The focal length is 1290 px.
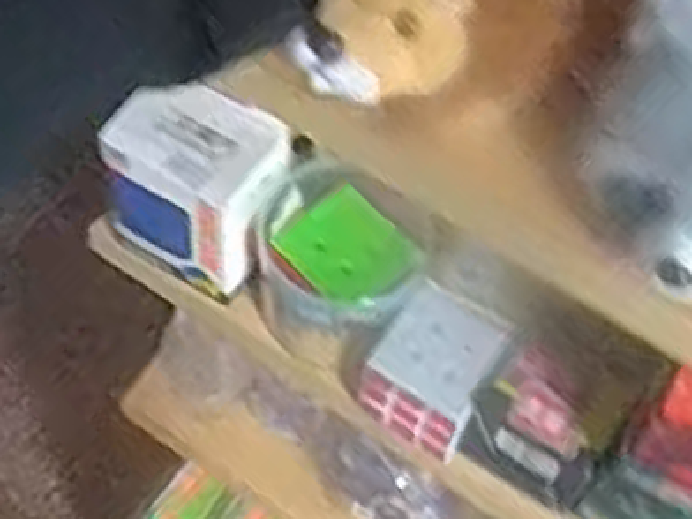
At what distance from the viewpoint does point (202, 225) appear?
0.628 m

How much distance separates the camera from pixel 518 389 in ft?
1.999

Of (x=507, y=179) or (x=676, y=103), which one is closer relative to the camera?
(x=676, y=103)

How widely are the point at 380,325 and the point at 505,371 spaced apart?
0.210 feet

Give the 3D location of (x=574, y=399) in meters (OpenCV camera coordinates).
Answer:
(0.106, 0.065, 0.608)

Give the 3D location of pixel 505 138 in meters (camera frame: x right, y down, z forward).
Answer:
(0.058, -0.044, 0.470)

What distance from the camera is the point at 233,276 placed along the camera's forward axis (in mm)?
665

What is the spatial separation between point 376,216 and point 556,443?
0.473 feet

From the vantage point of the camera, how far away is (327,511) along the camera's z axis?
85.6cm

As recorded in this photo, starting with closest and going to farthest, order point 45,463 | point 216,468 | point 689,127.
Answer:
point 689,127 < point 216,468 < point 45,463

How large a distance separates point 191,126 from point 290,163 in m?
0.055

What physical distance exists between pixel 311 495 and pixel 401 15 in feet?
1.658

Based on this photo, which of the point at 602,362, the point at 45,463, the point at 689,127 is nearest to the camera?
the point at 689,127

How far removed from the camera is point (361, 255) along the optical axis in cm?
64.7

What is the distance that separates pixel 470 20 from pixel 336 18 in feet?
0.150

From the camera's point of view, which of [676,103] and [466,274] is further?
[466,274]

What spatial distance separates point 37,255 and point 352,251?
1.089m

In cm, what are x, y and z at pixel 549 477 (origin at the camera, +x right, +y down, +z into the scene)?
(9.5, 10.1, 60.9)

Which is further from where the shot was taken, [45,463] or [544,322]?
[45,463]

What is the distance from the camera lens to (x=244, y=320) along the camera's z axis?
2.258 ft

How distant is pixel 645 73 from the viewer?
0.414 meters

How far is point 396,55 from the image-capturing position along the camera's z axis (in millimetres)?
436

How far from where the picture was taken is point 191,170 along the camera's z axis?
0.609 meters
